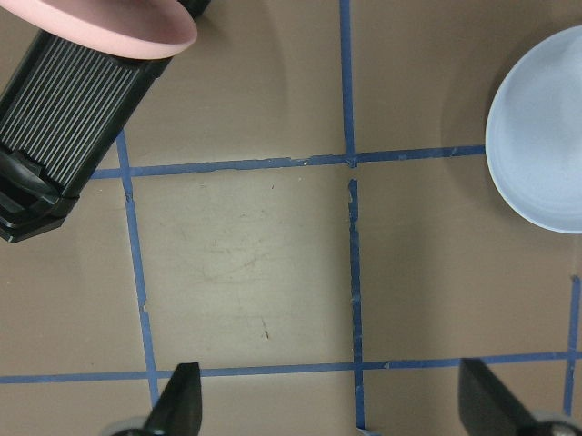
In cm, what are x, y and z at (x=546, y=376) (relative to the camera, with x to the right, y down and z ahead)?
(29.3, 18.1, 48.5)

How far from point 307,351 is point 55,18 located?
1.293 ft

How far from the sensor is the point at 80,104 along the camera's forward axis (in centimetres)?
42.1

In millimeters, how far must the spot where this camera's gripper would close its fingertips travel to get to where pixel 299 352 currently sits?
342

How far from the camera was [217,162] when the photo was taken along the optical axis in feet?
1.471

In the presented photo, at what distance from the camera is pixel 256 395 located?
500mm

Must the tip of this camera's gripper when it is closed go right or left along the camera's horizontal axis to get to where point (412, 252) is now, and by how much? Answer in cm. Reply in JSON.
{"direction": "right", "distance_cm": 11.8}

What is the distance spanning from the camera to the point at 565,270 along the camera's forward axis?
0.460 m

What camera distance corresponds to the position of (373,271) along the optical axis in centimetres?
46.7

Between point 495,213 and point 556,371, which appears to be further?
point 556,371

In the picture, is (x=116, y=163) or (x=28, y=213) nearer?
(x=28, y=213)

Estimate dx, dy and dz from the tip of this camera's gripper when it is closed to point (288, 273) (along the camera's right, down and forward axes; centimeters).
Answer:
(-1.8, 0.3, 31.0)

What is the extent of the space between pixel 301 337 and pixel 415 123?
267 mm

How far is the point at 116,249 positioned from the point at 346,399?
31.6 cm

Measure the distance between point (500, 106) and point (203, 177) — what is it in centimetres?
31.1

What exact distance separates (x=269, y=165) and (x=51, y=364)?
0.353 meters

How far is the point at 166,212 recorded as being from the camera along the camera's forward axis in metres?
0.460

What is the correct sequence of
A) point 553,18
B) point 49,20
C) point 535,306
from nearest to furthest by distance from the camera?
point 49,20, point 553,18, point 535,306

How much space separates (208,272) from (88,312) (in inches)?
5.87

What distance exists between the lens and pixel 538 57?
404 mm

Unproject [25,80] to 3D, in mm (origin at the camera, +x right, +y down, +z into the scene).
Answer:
(-265, -138, 414)

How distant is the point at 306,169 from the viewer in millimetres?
447

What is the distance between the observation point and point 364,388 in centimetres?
49.4

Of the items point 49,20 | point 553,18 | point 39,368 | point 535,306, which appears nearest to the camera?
point 49,20

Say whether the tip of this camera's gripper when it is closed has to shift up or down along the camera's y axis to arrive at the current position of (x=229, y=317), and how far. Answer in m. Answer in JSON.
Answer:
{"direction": "down", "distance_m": 0.054}

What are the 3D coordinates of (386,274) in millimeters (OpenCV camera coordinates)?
(104, 61, 467)

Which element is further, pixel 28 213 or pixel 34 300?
pixel 34 300
